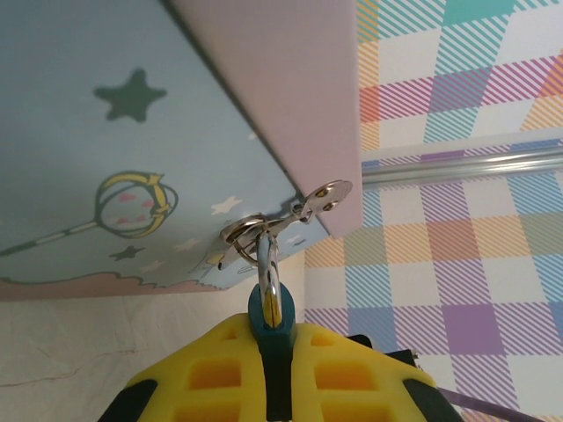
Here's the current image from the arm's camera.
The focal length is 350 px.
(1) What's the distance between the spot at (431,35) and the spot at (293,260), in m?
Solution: 0.401
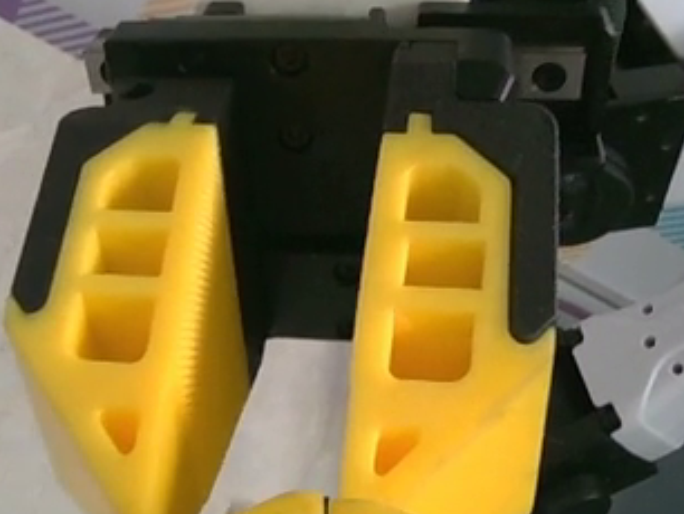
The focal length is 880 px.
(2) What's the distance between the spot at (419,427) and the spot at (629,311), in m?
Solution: 0.360
